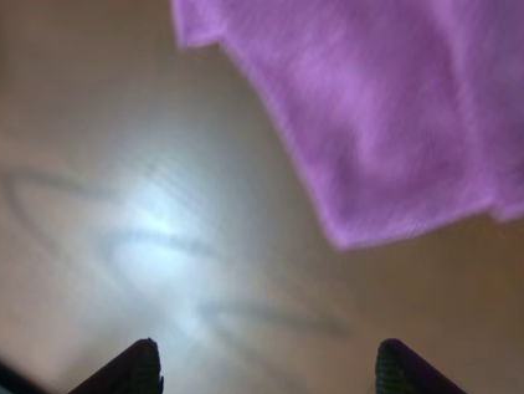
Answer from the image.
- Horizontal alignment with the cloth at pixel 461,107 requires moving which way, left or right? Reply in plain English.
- With the gripper as reference, the cloth at pixel 461,107 sits to the right.
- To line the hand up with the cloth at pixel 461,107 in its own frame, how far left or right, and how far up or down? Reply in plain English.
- In the gripper's own frame, pointing the fingers straight at the cloth at pixel 461,107 calls for a shift of 11.6cm right and 3.4cm up.
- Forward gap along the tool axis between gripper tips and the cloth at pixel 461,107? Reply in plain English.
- To be level with the cloth at pixel 461,107, the gripper must still advance 17.4cm.
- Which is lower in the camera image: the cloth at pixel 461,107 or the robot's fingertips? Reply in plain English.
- In the camera image, the robot's fingertips appear lower than the cloth at pixel 461,107.
